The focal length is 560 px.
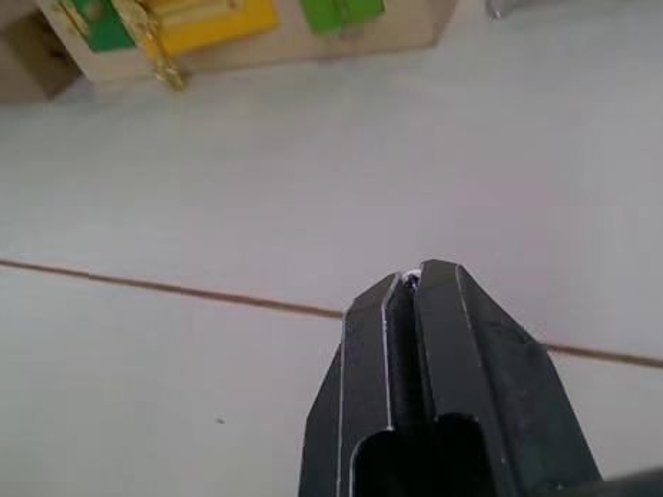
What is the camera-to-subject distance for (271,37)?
0.380 m

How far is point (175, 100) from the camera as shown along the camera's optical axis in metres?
0.404

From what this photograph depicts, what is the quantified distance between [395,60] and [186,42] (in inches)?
6.30

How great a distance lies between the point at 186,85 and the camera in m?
0.418

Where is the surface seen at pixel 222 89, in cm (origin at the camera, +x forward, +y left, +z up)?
(39.0, 7.3, 10.7)

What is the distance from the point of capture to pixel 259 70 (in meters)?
0.391

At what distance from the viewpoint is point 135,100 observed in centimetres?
42.7

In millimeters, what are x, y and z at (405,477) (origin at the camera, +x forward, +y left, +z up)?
(63, -9, -26)

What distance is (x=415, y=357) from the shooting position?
0.074m

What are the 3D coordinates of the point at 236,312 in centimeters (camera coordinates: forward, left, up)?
(23.1, 3.8, -2.6)

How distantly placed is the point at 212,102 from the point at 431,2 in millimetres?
153

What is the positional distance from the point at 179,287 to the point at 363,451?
8.17 inches

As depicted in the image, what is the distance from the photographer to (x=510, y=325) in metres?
0.072

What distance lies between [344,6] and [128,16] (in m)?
0.160

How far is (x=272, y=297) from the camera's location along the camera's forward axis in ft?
0.743

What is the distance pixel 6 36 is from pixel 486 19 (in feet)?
1.219

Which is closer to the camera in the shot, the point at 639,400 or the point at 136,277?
the point at 639,400

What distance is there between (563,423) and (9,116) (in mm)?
548

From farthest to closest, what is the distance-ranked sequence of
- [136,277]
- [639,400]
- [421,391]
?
[136,277] → [639,400] → [421,391]

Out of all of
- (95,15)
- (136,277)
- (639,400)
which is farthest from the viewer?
(95,15)

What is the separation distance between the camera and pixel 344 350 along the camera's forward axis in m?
0.078

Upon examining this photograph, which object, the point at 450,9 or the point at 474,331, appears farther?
the point at 450,9
